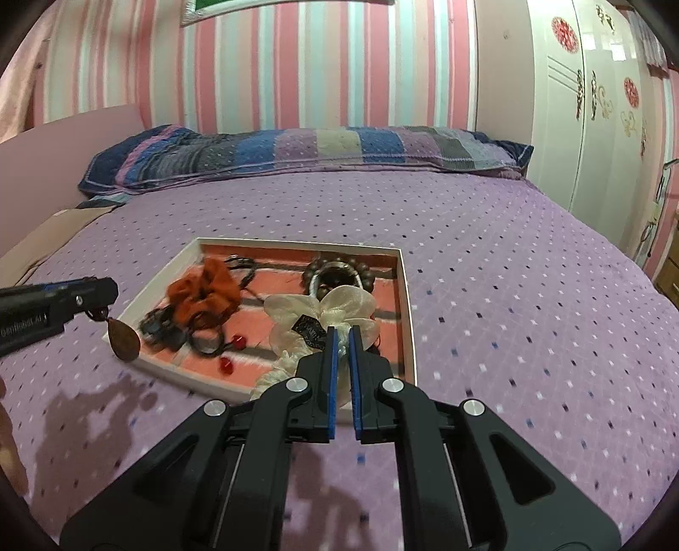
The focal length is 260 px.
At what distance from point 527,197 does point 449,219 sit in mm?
519

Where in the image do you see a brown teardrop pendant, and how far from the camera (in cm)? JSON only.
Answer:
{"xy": [123, 339], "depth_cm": 14.7}

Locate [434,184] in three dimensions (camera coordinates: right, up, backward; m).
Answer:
(0.312, 0.281, -0.788)

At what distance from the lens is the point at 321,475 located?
0.151 metres

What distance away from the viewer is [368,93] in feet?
4.260

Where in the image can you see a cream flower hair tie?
(323,314)

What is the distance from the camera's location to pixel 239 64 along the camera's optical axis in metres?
1.150

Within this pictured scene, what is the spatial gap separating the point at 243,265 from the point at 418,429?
36.5 cm

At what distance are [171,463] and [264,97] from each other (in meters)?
1.709

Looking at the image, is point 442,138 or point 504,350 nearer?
point 504,350

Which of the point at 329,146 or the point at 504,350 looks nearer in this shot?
the point at 504,350

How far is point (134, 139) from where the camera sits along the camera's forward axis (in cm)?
103.1

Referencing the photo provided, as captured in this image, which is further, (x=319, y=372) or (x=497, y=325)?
(x=497, y=325)

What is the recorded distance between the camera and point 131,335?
0.153 metres

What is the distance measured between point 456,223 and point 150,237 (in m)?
0.700

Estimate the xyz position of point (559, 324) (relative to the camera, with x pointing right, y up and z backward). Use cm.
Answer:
(30.1, -7.5, -25.8)

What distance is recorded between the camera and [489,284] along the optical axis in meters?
0.343

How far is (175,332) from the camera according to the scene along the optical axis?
0.806 feet

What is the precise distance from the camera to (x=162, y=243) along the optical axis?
473 mm
